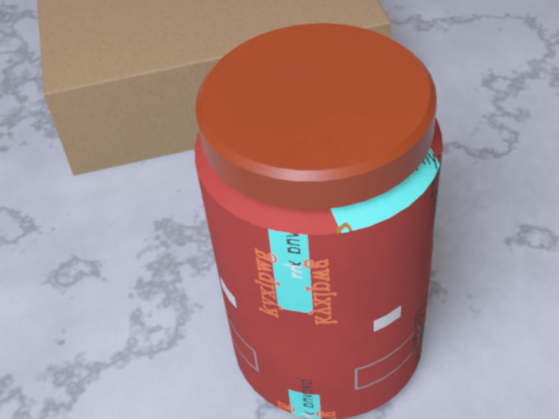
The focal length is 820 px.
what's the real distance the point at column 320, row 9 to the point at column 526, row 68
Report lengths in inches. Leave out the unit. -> 4.8
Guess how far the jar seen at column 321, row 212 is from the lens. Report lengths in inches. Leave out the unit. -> 8.9
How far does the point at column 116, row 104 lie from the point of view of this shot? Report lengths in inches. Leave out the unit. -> 15.1
